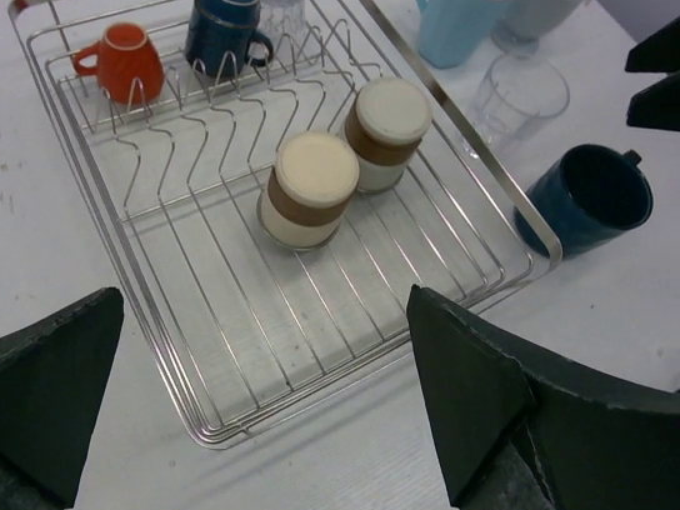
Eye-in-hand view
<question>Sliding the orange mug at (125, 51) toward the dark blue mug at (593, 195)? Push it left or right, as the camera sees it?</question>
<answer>right</answer>
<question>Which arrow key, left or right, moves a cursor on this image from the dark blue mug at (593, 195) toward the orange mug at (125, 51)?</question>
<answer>left</answer>
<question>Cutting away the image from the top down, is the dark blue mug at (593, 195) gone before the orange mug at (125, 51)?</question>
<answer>no</answer>
